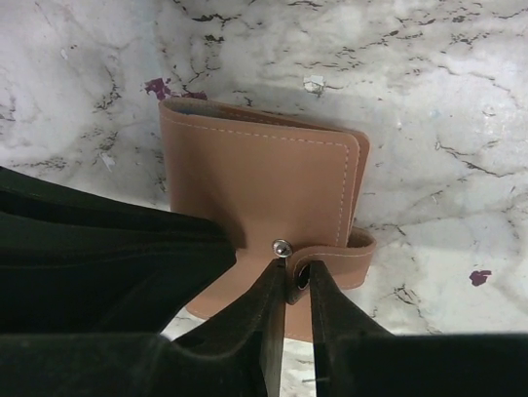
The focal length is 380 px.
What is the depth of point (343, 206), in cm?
13.6
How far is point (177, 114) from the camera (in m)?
0.13
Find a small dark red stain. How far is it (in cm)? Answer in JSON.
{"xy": [479, 275], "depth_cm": 16.4}
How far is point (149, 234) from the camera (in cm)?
12.1
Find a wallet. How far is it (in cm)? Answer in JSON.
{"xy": [274, 178], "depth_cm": 13.6}
